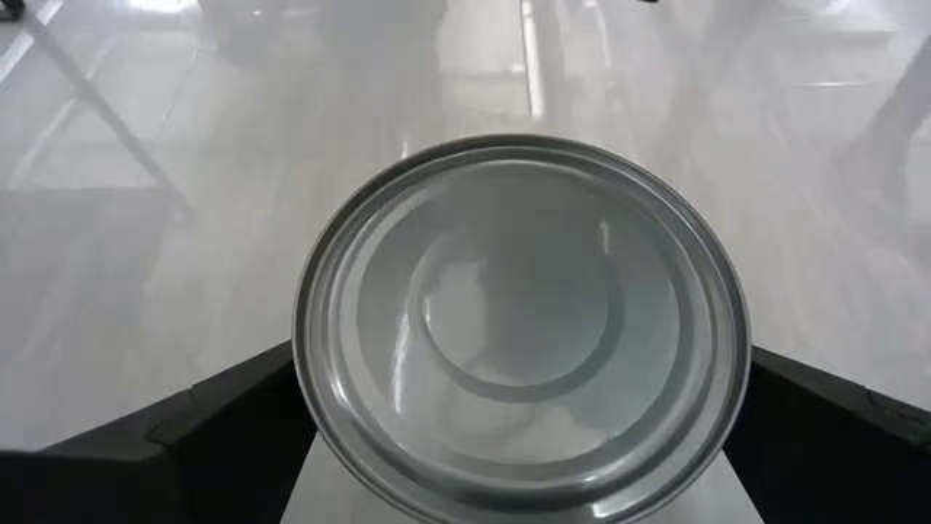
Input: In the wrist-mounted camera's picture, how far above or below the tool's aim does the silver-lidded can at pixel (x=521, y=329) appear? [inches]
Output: 0.7 up
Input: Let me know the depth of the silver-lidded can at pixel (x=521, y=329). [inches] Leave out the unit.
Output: 3.2
